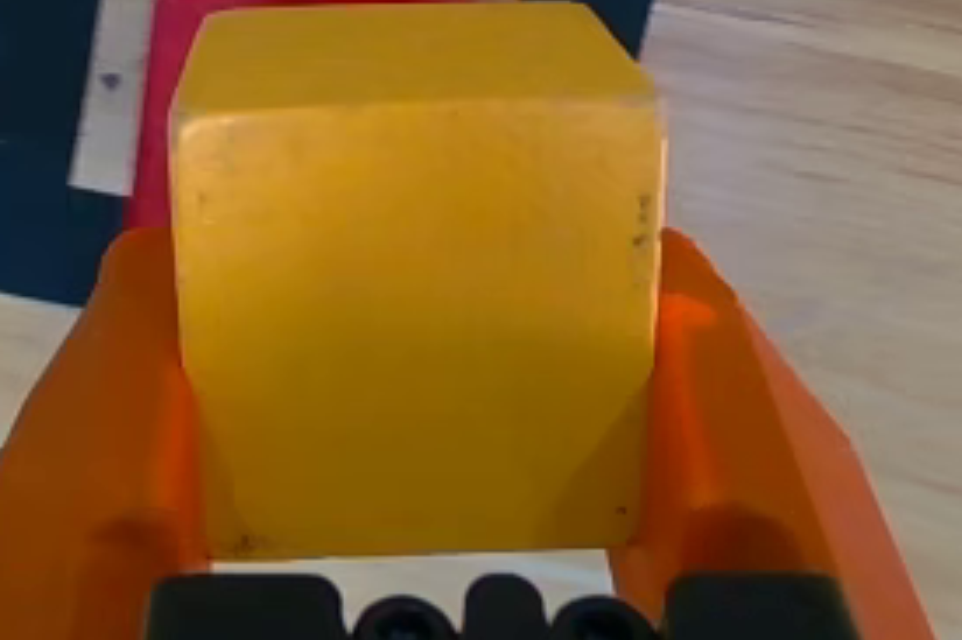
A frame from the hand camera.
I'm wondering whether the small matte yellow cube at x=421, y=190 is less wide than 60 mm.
yes
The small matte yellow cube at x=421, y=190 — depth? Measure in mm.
107
